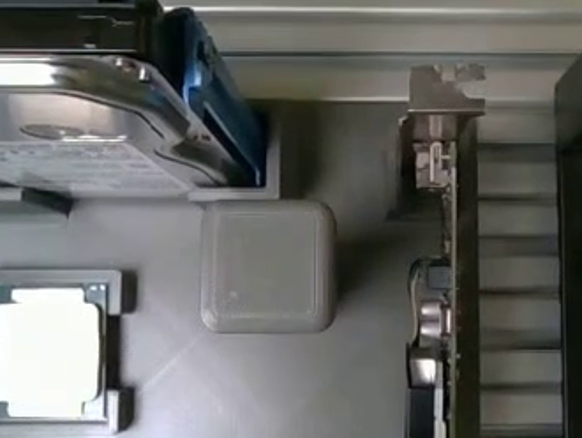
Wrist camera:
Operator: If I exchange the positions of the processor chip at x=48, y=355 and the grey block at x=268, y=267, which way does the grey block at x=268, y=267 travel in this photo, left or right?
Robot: left
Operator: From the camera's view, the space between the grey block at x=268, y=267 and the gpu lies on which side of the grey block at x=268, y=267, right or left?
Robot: right
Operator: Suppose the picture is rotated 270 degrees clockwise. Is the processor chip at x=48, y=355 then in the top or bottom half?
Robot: bottom
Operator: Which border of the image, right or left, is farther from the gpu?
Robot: left
